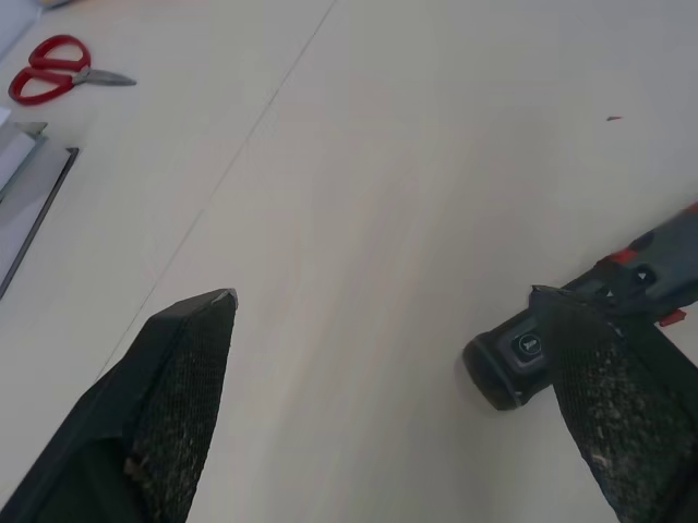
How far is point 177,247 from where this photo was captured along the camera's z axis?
0.964 ft

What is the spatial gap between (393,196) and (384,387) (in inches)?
4.31

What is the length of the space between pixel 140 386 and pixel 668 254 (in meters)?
0.19

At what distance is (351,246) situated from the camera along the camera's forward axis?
0.25 metres

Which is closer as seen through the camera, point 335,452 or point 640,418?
point 640,418

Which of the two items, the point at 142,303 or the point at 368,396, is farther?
the point at 142,303

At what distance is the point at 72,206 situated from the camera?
0.35 m

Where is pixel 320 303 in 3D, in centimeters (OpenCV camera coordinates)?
(-1.6, 2.2, 24.1)

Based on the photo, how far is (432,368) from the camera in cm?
20.7

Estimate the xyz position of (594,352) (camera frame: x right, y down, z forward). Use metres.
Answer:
(0.044, 0.016, 0.076)

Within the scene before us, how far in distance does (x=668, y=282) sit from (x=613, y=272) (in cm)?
1.9

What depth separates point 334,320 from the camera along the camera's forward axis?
0.23 metres

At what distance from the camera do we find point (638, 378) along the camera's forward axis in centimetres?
6.5

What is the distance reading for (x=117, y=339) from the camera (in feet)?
0.91

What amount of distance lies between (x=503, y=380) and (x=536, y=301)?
8.5 cm

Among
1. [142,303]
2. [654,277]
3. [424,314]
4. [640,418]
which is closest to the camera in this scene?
[640,418]

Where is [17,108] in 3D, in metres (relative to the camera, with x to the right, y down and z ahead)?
(-0.341, -0.161, 0.438)

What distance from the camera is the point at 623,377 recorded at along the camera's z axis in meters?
0.07

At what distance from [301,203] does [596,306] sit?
8.48 inches

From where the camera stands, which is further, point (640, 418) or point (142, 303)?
point (142, 303)

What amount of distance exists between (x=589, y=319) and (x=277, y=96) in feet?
0.98

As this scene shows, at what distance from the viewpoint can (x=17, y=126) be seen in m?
0.33

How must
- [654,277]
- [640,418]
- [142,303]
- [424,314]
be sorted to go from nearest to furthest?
1. [640,418]
2. [654,277]
3. [424,314]
4. [142,303]
